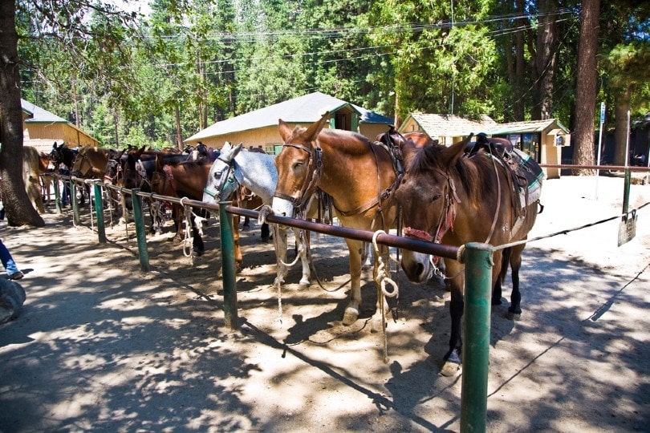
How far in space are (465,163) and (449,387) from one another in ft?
5.74

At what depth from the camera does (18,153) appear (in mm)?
9805

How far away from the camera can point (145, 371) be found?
10.8 feet

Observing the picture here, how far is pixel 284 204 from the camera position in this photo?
142 inches

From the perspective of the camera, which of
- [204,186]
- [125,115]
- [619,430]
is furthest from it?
[125,115]

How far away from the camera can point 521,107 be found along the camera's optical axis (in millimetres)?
26031

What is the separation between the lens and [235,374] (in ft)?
10.7

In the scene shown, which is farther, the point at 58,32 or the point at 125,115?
the point at 125,115

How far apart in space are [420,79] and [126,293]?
21.8m

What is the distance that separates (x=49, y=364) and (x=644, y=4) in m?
20.7

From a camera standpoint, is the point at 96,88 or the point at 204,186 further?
the point at 96,88

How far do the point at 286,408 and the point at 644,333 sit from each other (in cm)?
348

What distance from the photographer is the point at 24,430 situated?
259 centimetres

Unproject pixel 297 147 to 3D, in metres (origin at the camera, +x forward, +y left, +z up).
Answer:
(3.61, 0.25, 0.62)

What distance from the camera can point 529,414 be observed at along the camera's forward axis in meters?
2.71

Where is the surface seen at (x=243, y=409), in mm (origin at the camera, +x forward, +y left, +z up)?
(2805, 570, -1350)

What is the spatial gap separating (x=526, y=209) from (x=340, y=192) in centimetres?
186

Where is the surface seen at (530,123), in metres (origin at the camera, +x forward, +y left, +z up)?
(18.78, -9.64, 4.38)

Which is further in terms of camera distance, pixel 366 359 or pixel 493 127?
pixel 493 127

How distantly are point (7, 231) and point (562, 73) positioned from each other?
2940 centimetres

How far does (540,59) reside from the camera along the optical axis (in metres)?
23.0

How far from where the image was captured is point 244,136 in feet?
99.5

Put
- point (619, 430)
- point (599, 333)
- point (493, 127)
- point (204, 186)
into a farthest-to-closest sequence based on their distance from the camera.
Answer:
point (493, 127) → point (204, 186) → point (599, 333) → point (619, 430)
